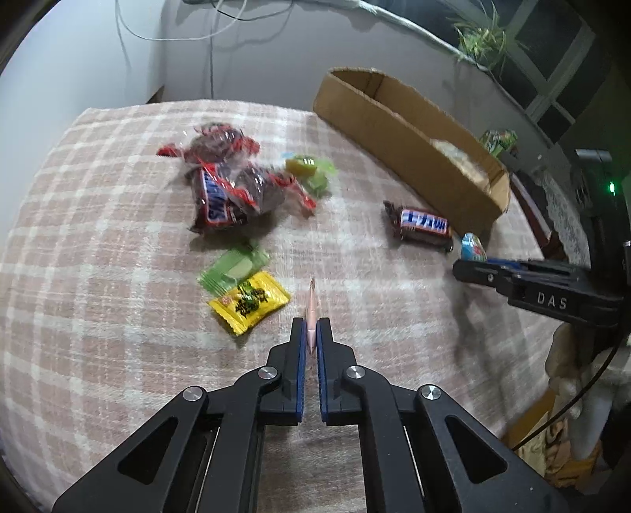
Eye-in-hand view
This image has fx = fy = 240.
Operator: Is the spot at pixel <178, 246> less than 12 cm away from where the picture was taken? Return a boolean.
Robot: False
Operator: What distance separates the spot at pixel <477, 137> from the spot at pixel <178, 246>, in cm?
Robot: Approx. 104.0 cm.
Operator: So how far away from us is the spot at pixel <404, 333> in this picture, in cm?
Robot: Approx. 16.3 cm.
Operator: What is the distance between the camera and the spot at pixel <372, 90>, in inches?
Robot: Approx. 12.6 in.
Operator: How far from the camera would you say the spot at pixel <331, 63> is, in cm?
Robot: Approx. 48.9 cm.
